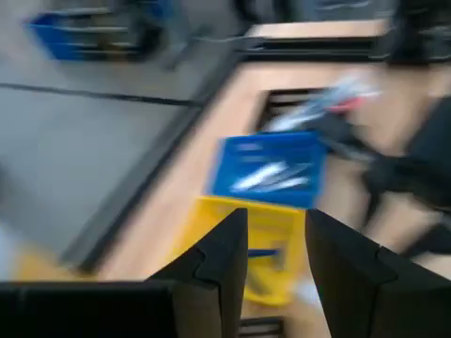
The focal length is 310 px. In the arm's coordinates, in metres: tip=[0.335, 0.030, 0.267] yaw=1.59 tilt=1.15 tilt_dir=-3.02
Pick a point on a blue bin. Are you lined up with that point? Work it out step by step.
Blue bin: pixel (269, 169)
Where the gripper would land if lowered straight down: below the image
Gap right in the image ≈ -0.036 m
Gap up in the image ≈ 0.280 m
Image right, in the arm's axes = (cos(yaw), sin(yaw)) = (cos(1.59), sin(1.59)) = (-0.019, 1.000)
Image up, in the arm's axes = (-sin(yaw), cos(yaw)) = (-1.000, -0.019)
Move = gap right × image right + gap up × image up = -0.036 × (-0.019, 1.000) + 0.280 × (-1.000, -0.019) = (-0.279, -0.041) m
Target = tip + move = (0.335, 0.030) + (-0.279, -0.041) = (0.056, -0.011) m
Distance to move = √((-0.279)² + (-0.041)²) = 0.282 m
Lined up (within 0.02 m)? 0.282 ≥ 0.02, so no
